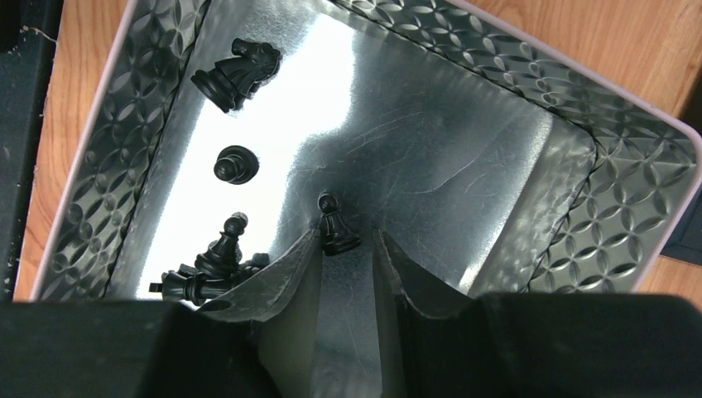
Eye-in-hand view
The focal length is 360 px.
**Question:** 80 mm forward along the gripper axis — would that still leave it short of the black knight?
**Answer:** no

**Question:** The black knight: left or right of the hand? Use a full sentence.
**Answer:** With respect to the fingers, the black knight is located on the left.

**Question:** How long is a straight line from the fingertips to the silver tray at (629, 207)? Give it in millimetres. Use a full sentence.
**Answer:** The gap between the jaw tips and the silver tray is about 110 mm.

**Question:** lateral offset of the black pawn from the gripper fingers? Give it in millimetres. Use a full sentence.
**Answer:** With respect to the gripper tips, the lateral displacement of the black pawn is 1 mm right.

